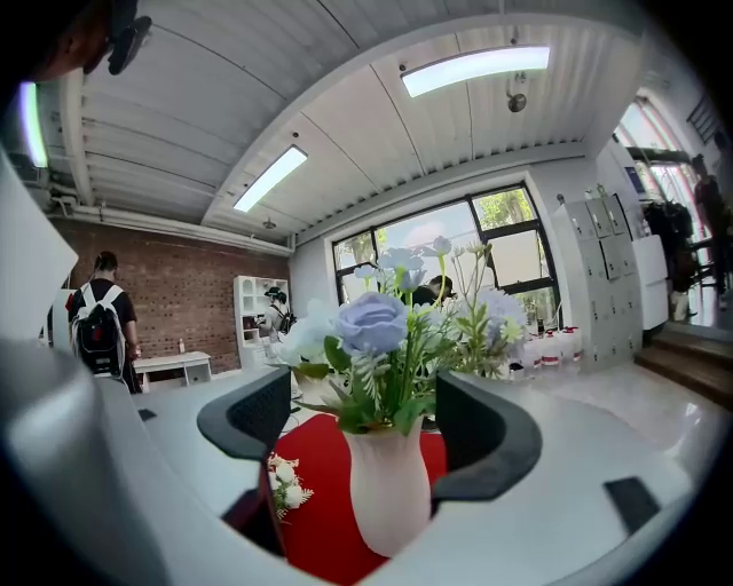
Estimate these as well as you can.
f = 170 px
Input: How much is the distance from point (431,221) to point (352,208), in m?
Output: 1.38 meters
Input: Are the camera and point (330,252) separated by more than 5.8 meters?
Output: nope
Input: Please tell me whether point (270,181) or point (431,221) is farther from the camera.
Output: point (431,221)
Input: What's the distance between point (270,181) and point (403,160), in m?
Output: 1.66 meters
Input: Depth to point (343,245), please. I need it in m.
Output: 3.53 meters
